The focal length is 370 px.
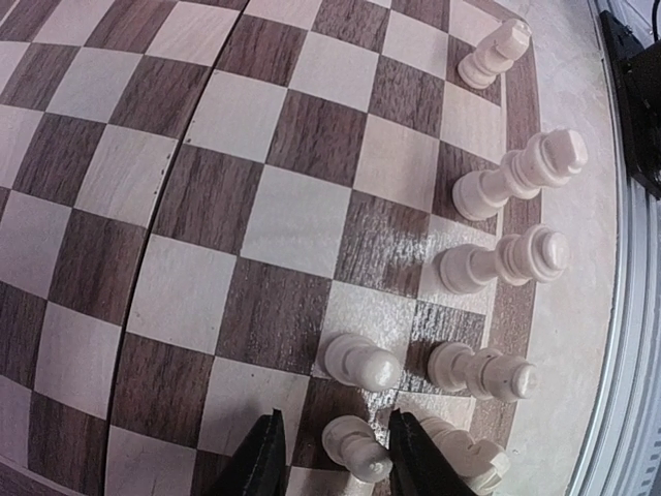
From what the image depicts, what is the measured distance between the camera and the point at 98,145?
0.332ft

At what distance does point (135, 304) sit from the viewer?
9.7cm

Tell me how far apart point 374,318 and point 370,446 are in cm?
4.1

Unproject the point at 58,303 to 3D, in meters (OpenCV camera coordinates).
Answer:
(-0.085, 0.017, 0.091)

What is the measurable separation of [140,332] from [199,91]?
8.1 centimetres

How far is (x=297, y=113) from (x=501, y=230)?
0.290ft

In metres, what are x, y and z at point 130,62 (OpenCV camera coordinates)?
(-0.074, -0.068, 0.108)

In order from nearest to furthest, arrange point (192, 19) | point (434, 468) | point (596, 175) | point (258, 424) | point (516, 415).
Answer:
point (434, 468)
point (258, 424)
point (192, 19)
point (516, 415)
point (596, 175)

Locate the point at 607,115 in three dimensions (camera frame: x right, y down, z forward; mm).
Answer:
(210, -101, 210)

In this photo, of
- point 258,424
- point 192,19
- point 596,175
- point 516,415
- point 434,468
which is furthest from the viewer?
point 596,175

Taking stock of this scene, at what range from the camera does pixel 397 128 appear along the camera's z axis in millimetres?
128

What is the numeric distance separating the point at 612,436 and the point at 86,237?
0.295 m

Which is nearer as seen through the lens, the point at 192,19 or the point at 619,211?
the point at 192,19

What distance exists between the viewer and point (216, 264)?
0.105 metres

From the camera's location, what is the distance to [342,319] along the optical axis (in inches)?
4.39

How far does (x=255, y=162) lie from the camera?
4.45 inches

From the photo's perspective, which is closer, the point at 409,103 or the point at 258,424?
the point at 258,424

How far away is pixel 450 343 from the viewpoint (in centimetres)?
11.4

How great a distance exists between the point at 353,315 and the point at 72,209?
97 millimetres

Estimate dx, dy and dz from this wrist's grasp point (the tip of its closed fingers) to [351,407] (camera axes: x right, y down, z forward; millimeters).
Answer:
(5, -1, 14)

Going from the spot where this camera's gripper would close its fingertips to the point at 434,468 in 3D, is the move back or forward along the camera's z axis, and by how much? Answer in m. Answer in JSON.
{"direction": "back", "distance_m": 0.030}

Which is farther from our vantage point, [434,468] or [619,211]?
[619,211]

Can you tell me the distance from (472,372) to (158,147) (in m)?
0.117

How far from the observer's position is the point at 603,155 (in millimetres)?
198

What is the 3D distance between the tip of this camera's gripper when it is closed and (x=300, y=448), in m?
0.018

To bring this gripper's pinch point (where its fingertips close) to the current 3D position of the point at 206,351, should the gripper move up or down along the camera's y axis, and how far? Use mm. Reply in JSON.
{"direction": "up", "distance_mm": 20}

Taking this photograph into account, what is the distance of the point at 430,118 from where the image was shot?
5.21 inches
